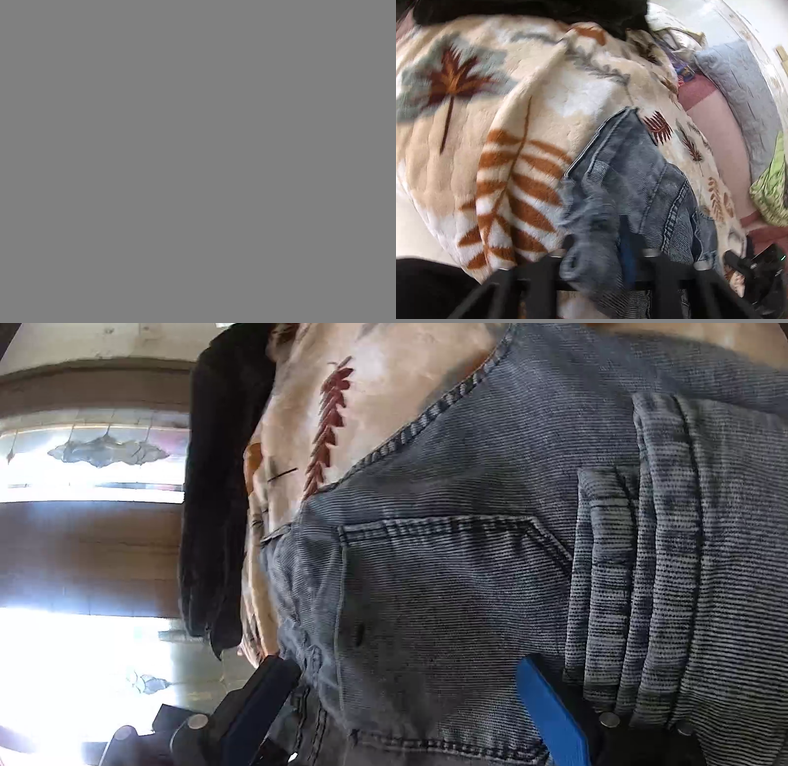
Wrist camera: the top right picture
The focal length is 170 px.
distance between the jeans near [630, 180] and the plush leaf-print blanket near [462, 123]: 13.8 cm
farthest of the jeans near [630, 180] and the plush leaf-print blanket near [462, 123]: the jeans
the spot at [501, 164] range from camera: 9.6 cm
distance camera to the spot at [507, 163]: 10.3 cm
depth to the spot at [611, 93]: 20.6 cm
